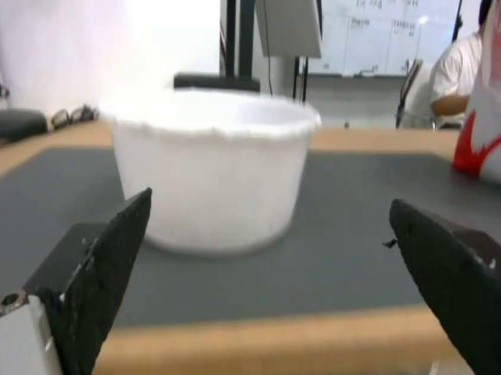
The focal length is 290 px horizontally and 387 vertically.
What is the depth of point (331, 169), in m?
0.52
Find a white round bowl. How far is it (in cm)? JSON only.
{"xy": [218, 154], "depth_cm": 24.6}
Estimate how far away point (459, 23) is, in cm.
287.3
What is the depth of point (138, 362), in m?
0.19
